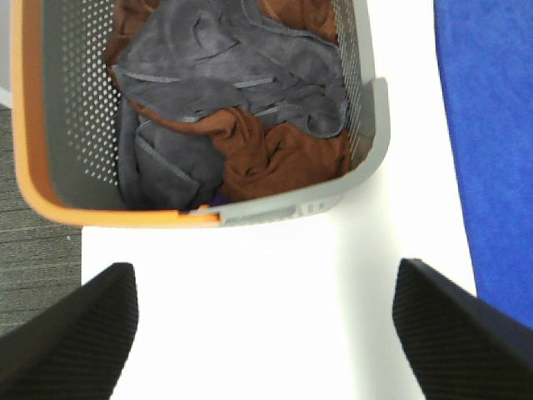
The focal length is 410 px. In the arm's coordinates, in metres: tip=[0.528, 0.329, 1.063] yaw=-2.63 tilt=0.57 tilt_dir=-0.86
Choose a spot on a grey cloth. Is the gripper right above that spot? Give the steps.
Grey cloth: pixel (171, 170)
Spot straight below the gripper: (296, 270)
Gap right in the picture ≈ -0.123 m
Gap up in the picture ≈ 0.097 m
Picture right, in the arm's axes = (cos(yaw), sin(yaw)) = (cos(-2.63), sin(-2.63)) = (-0.872, -0.490)
Picture up, in the arm's axes = (-sin(yaw), cos(yaw)) = (0.490, -0.872)
Move = gap right * picture right + gap up * picture up = -0.123 * (-0.872, -0.490) + 0.097 * (0.490, -0.872) = (0.155, -0.024) m
Goal = tip + move = (0.528, 0.329) + (0.155, -0.024) = (0.683, 0.305) m
Length of the move = sqrt(0.155^2 + (-0.024)^2) = 0.157 m
Lined up (within 0.02 m)? 0.157 >= 0.02, so no
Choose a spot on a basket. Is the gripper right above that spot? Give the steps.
Basket: pixel (65, 97)
Spot straight below the gripper: (296, 270)
Gap right in the picture ≈ -0.196 m
Gap up in the picture ≈ 0.146 m
Picture right, in the arm's axes = (cos(yaw), sin(yaw)) = (cos(-2.63), sin(-2.63)) = (-0.872, -0.490)
Picture up, in the arm's axes = (-sin(yaw), cos(yaw)) = (0.490, -0.872)
Move = gap right * picture right + gap up * picture up = -0.196 * (-0.872, -0.490) + 0.146 * (0.490, -0.872) = (0.242, -0.031) m
Goal = tip + move = (0.528, 0.329) + (0.242, -0.031) = (0.770, 0.298) m
Length of the move = sqrt(0.242^2 + (-0.031)^2) = 0.244 m
Lined up (within 0.02 m)? 0.244 >= 0.02, so no
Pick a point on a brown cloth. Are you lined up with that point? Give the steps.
Brown cloth: pixel (313, 16)
Spot straight below the gripper: (296, 270)
Gap right in the picture ≈ 0.019 m
Gap up in the picture ≈ 0.267 m
Picture right, in the arm's axes = (cos(yaw), sin(yaw)) = (cos(-2.63), sin(-2.63)) = (-0.872, -0.490)
Picture up, in the arm's axes = (-sin(yaw), cos(yaw)) = (0.490, -0.872)
Move = gap right * picture right + gap up * picture up = 0.019 * (-0.872, -0.490) + 0.267 * (0.490, -0.872) = (0.114, -0.242) m
Goal = tip + move = (0.528, 0.329) + (0.114, -0.242) = (0.642, 0.087) m
Length of the move = sqrt(0.114^2 + (-0.242)^2) = 0.268 m
Lined up (within 0.02 m)? 0.268 >= 0.02, so no
